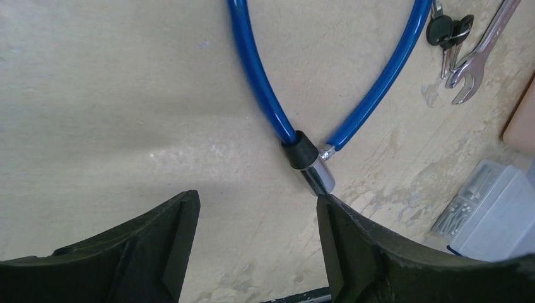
Query: Relative to the gripper, how far over to the left or right is the key seen at (463, 25) (cm)? Answer in a sentence.
Result: The off-center distance of the key seen at (463, 25) from the gripper centerline is 17.8 cm to the right.
Query: Relative to the gripper, how far over to the left or right is the wrench seen at (469, 69) (cm)? Answer in a sentence.
Result: The off-center distance of the wrench seen at (469, 69) from the gripper centerline is 21.1 cm to the right.
Query: Would a 40 cm advance of the TCP along its approach vector fall short of the wrench seen at (469, 69)?
Result: no
Query: Forward distance along the gripper's axis, fingertips to the key seen at (463, 25) (cm)? Answer in a sentence.
Result: The forward offset of the key seen at (463, 25) from the gripper's fingertips along the approach axis is 16.1 cm.
